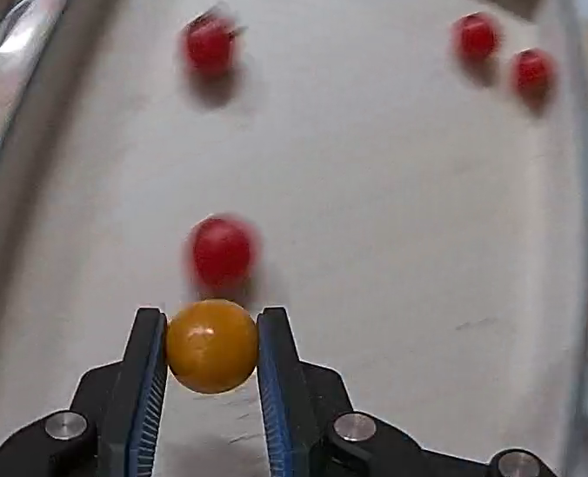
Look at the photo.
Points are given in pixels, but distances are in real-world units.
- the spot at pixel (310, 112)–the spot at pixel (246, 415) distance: 11.5 centimeters
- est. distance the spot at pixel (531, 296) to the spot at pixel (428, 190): 6.3 centimeters
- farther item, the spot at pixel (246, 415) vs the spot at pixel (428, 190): The spot at pixel (428, 190)
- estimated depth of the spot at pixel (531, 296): 20.8 centimeters
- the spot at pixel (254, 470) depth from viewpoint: 16.8 centimeters
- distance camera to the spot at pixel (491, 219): 21.2 centimeters
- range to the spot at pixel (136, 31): 19.9 centimeters
